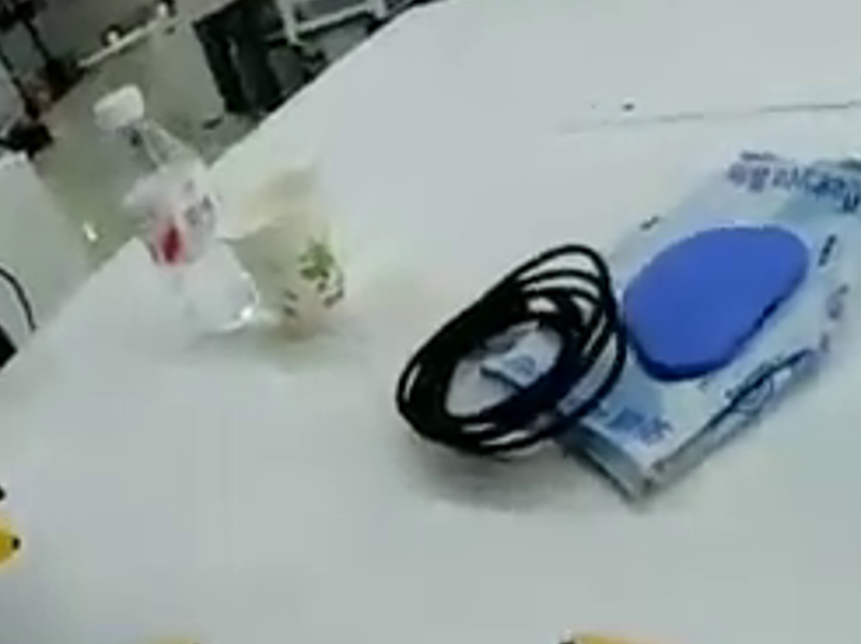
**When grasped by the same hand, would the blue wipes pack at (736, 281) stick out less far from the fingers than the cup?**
No

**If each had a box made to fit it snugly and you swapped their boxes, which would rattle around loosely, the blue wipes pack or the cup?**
The cup

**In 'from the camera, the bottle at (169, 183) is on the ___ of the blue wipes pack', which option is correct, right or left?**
Left

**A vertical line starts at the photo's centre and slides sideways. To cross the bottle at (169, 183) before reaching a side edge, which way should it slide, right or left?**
Left

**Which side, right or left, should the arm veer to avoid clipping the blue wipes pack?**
Left

